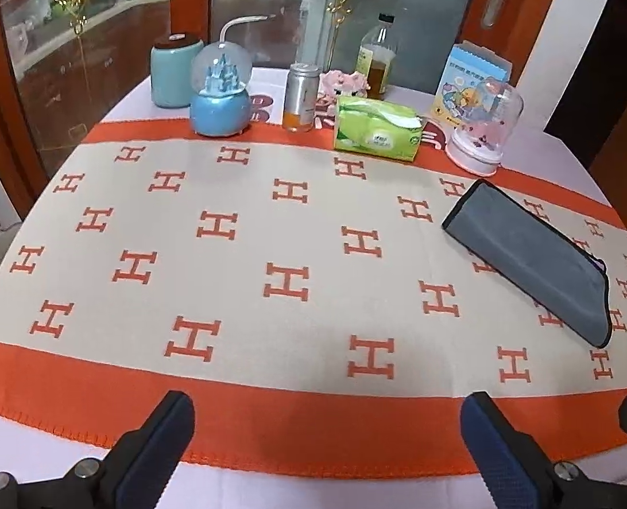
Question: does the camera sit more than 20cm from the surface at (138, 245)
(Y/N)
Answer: Y

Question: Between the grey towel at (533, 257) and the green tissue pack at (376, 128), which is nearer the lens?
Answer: It looks like the grey towel is nearer.

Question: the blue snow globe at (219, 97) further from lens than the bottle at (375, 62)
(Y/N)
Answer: N

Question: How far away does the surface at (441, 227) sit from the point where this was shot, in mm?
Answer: The camera is 471mm from the surface at (441, 227).

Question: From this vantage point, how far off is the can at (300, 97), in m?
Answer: The depth is 0.536m.

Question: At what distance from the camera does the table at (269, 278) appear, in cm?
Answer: The depth is 37.9cm.

